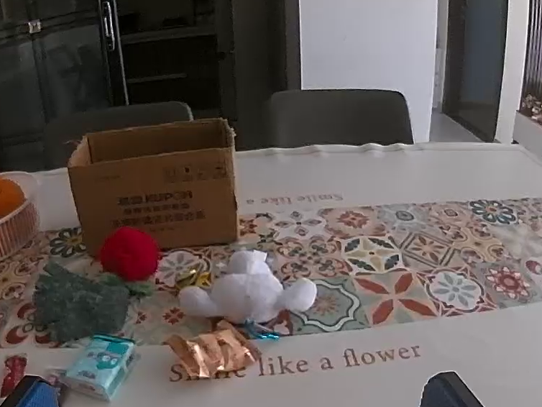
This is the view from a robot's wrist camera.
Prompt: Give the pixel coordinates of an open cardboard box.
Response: x=157, y=190

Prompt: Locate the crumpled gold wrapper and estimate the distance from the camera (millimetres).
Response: x=214, y=352, 444 mm

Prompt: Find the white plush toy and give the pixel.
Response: x=250, y=295

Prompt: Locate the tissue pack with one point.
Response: x=103, y=367

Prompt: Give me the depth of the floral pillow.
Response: I can't answer that: there isn't a floral pillow in the photo.

